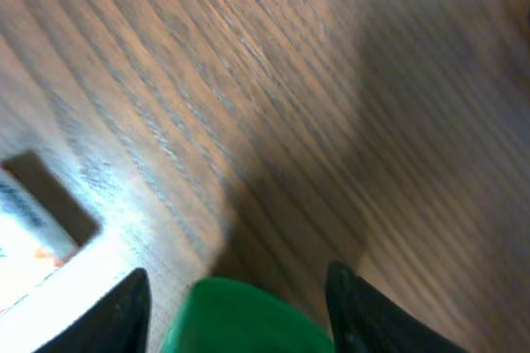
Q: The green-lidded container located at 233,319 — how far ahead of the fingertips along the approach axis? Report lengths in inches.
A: 1.2 inches.
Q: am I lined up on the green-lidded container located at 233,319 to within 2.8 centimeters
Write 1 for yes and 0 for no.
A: 0
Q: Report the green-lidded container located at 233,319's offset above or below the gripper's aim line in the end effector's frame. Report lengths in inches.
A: Down 1.8 inches.
